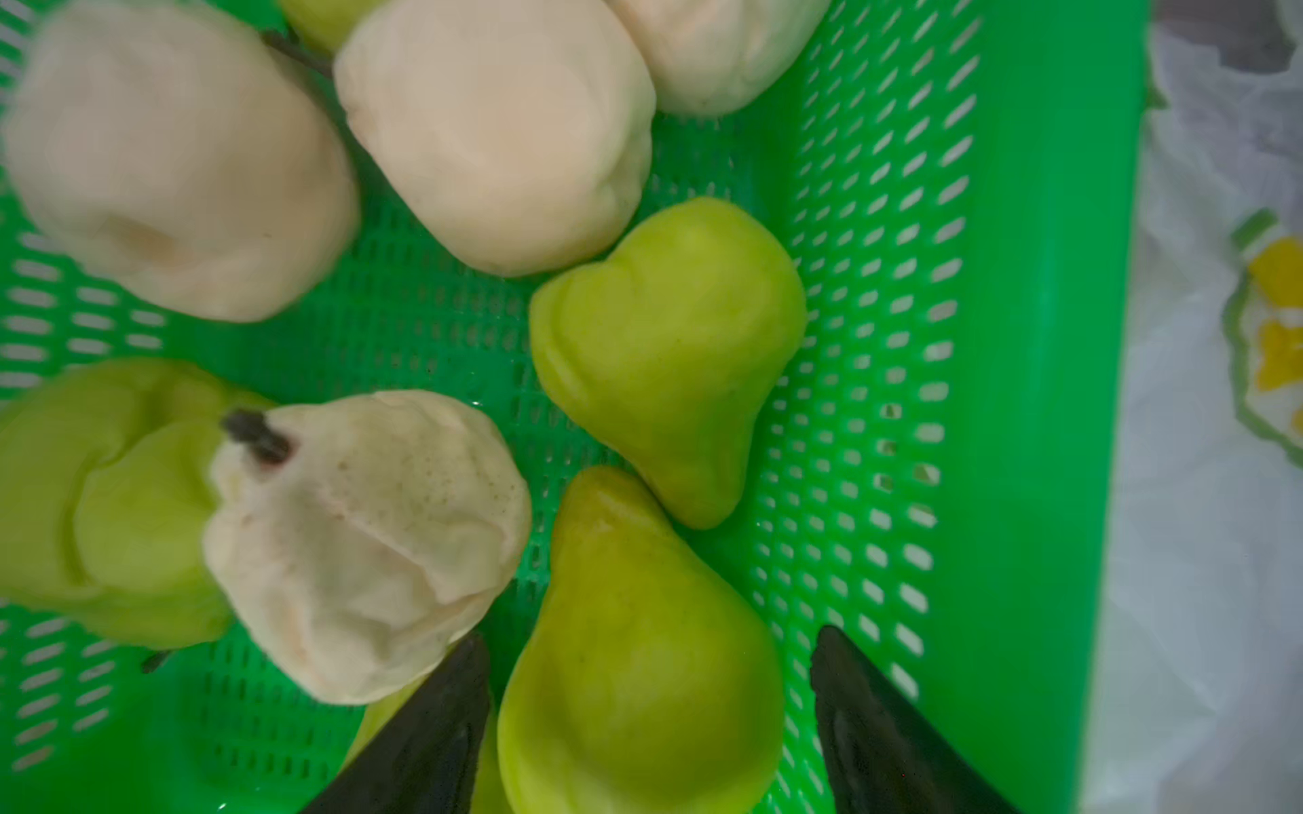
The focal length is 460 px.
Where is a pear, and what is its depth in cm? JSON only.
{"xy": [640, 724], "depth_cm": 9.0}
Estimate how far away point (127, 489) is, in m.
0.104
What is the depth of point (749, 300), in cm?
10.1
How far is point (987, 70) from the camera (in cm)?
8.0
